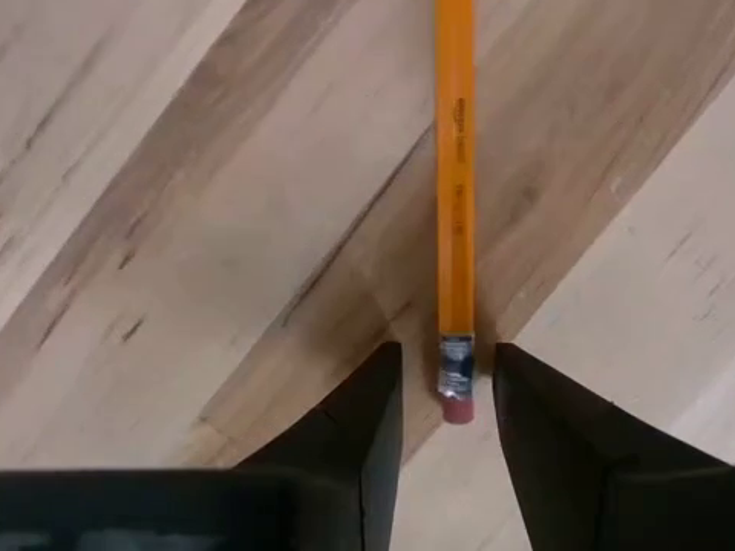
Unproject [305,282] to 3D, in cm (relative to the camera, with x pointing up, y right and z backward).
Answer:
(-0.1, -1.2, -10.3)

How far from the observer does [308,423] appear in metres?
0.07

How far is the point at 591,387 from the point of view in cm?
10.5

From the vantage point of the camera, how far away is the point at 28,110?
0.10m

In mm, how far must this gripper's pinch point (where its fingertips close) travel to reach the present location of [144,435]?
68

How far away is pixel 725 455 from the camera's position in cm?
10.7

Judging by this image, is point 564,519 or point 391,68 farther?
point 391,68

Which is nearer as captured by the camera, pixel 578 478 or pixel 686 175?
pixel 578 478

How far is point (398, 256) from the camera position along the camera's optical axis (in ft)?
0.33

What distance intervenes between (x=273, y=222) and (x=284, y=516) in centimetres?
7.1

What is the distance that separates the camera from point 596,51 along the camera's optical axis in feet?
0.31

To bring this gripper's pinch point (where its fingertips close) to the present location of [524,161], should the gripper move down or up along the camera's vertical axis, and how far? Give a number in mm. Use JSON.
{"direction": "up", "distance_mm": 42}

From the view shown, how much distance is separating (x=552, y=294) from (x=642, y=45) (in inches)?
2.08

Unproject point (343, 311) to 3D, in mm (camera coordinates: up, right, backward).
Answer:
(-7, -5, -103)

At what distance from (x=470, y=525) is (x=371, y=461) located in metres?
0.06

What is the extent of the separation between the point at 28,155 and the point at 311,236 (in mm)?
55

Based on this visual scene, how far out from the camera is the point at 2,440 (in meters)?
0.11

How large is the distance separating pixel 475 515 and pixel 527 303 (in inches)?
1.96

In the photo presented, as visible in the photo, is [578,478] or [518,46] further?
[518,46]

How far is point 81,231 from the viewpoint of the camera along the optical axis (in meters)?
0.10

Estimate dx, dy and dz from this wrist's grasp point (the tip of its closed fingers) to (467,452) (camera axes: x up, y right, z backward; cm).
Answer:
(-2.0, 0.3, 0.0)

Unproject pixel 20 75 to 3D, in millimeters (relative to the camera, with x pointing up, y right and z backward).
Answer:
(37, -64, -97)

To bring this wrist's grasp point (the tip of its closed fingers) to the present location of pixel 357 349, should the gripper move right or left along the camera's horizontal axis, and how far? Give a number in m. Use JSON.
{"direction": "left", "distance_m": 0.021}

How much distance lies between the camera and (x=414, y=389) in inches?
4.16
